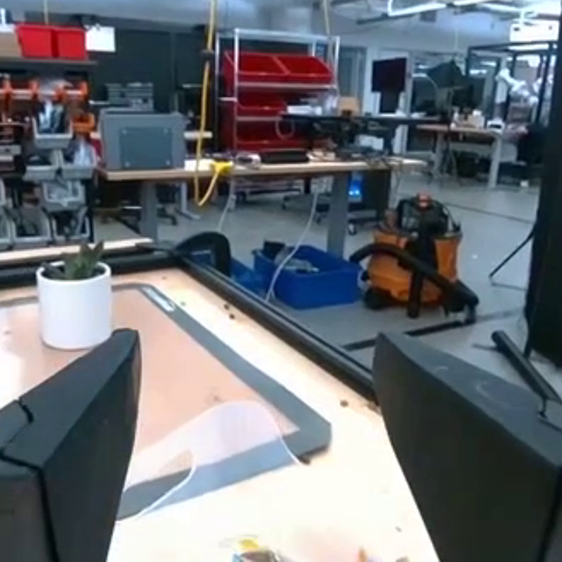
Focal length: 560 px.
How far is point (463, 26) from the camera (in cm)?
582.4
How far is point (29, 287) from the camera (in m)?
0.73
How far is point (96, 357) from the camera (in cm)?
9.0
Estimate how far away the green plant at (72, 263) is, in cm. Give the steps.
Real size: about 6.0 cm
Edge pixels: (43, 269), (100, 259)
Apparent size = sqrt((100 - 43)^2 + (269 - 259)^2) = 58 px
Distance from the camera = focal length * real size / apparent size = 560 * 6.0 / 58 = 57.9 cm
